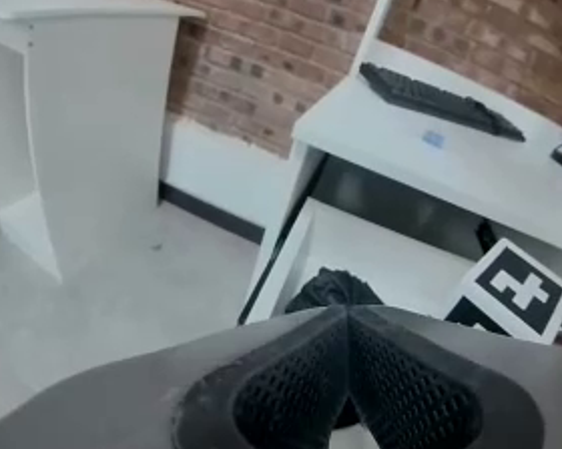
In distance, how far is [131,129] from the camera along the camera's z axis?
836 millimetres

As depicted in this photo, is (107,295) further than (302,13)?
Yes

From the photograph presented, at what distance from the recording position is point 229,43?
0.855 m

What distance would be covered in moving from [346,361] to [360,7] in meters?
0.879

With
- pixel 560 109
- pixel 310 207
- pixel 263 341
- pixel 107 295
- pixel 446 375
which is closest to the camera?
pixel 446 375

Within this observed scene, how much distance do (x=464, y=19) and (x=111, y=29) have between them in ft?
2.950

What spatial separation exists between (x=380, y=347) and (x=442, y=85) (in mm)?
780

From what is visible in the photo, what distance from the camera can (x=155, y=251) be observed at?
1.089m

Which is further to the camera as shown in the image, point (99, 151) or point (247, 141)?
point (247, 141)

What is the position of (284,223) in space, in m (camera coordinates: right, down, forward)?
(0.003, -0.001, 0.366)

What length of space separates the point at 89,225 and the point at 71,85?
42.4 cm

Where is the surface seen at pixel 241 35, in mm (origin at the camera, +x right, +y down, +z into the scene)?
(-142, -577, 828)

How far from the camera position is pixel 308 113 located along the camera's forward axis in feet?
0.936

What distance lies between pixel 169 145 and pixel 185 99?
192mm

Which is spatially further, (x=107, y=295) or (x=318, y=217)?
(x=107, y=295)

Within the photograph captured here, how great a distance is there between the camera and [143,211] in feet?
3.679

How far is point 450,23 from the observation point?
614 mm

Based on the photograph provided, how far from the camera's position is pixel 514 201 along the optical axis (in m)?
0.264

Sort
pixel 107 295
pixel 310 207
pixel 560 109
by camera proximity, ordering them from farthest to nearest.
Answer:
pixel 107 295 → pixel 560 109 → pixel 310 207

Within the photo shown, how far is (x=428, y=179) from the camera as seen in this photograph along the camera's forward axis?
0.801ft

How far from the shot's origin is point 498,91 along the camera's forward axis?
66.7 cm

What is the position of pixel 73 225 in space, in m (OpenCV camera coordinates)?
(-0.569, 0.023, 0.791)

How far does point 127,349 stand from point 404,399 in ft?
3.049
